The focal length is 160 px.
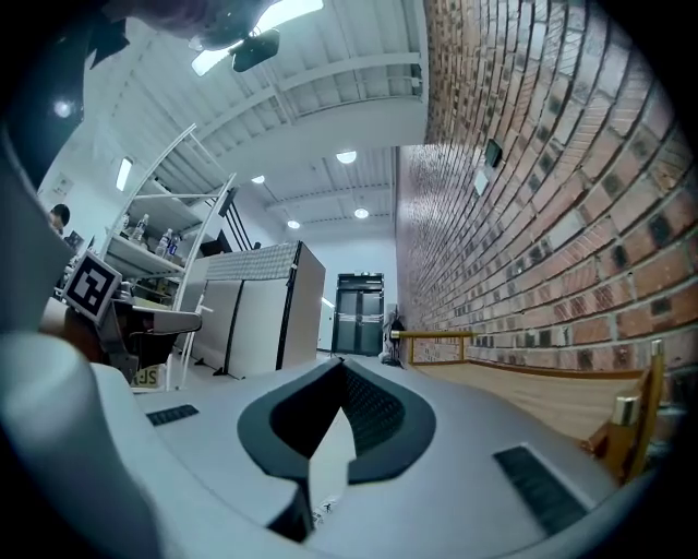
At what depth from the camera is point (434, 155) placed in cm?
107.9

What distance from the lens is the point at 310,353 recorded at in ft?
6.932

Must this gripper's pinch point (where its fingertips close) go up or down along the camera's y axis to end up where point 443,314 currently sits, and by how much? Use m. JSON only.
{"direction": "down", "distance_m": 0.246}

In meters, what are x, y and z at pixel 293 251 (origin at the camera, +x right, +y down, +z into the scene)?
(-0.608, -0.307, 1.906)

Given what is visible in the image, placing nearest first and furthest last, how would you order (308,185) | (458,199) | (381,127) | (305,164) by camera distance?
(458,199)
(381,127)
(305,164)
(308,185)

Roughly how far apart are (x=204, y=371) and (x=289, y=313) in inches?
56.29

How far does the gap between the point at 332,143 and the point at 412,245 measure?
1879 mm

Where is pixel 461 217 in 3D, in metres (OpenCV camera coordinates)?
(0.684, -0.349, 0.815)

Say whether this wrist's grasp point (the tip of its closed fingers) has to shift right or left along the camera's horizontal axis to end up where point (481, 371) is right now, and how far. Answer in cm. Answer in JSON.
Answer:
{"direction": "right", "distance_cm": 42.6}

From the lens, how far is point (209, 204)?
3.184 metres

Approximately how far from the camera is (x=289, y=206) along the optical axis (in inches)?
253.56

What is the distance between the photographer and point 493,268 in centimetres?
55.0

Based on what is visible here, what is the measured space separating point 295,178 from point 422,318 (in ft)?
19.364

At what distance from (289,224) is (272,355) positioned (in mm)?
6646

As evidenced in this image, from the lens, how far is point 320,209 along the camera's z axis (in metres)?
6.622

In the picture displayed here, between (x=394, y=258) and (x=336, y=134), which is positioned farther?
(x=394, y=258)

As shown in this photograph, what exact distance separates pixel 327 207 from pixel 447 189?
244.80 inches

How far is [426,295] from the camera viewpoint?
1.703 meters

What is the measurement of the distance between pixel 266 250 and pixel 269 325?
1030 mm

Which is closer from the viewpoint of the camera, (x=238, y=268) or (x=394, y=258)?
(x=238, y=268)

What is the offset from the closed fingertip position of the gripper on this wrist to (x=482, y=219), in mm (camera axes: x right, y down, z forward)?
(641, -317, 499)

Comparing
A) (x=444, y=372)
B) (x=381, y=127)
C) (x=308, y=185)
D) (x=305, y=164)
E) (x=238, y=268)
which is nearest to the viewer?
(x=444, y=372)

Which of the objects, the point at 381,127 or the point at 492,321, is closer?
the point at 492,321

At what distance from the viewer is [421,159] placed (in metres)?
1.494

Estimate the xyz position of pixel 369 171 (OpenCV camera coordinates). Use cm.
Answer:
(80.9, -351.1, 491.1)

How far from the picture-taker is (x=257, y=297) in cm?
189.0

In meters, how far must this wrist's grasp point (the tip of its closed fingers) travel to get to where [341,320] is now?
6.249
